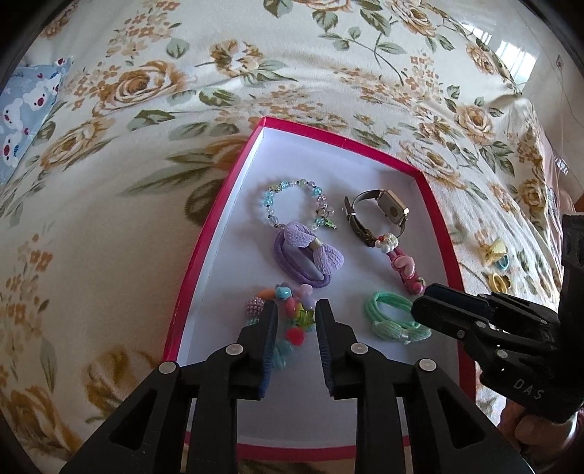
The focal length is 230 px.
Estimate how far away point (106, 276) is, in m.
0.12
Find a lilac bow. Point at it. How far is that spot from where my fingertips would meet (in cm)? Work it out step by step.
Where the fingertips would meet: pixel (295, 308), depth ≈ 13.1 cm
Lilac bow: pixel (327, 259), depth ≈ 15.7 cm
Forward = object depth - fingertip depth = 15.7 - 13.1 = 2.6 cm
Right of the fingertips ≈ 2.2 cm
Down from the fingertips ≈ -2.8 cm
Distance = √(forward² + right² + down²) = √(2.6² + 2.2² + (-2.8)²) = 4.4 cm
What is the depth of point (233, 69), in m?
0.30
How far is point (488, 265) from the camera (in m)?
0.23
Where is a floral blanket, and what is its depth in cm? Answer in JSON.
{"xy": [169, 86], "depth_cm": 26.6}
